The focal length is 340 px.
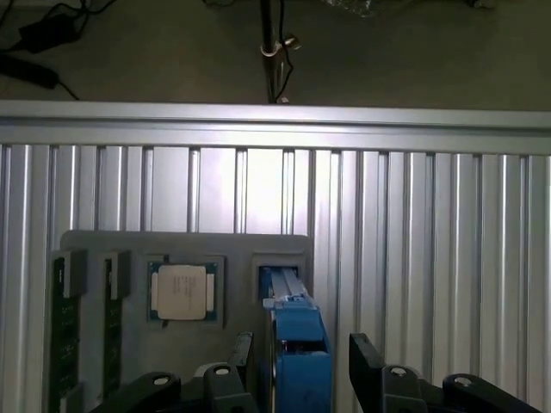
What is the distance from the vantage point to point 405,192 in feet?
0.927

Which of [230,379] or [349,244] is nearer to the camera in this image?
[230,379]

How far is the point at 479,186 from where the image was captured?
28.4 centimetres

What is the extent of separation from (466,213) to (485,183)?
31 millimetres

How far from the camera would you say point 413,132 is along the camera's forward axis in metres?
0.285

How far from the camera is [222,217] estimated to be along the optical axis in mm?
280

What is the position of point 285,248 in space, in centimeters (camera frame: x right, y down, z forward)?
(0.8, 3.0, 27.1)

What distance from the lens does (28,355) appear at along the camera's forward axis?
27.6 cm

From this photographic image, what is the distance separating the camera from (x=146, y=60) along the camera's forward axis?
3.639 ft

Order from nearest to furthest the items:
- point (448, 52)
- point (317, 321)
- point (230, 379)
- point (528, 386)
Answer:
point (230, 379), point (317, 321), point (528, 386), point (448, 52)

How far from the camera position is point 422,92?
1099mm

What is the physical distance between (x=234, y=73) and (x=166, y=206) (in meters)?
0.943

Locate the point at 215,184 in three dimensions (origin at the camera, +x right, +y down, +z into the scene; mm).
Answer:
(-49, -22, 281)

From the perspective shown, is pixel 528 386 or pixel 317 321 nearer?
pixel 317 321

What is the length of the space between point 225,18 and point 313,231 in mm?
1081

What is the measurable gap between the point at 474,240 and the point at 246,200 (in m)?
0.194

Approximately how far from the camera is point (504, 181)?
0.931 feet

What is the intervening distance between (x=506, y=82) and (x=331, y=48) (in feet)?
1.948

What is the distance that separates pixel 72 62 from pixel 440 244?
1265 millimetres

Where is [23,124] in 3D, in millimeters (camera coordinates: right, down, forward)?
(-211, -72, 281)

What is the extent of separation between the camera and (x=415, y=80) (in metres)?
1.101

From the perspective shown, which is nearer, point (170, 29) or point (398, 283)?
point (398, 283)

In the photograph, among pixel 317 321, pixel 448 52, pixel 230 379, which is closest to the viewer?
pixel 230 379
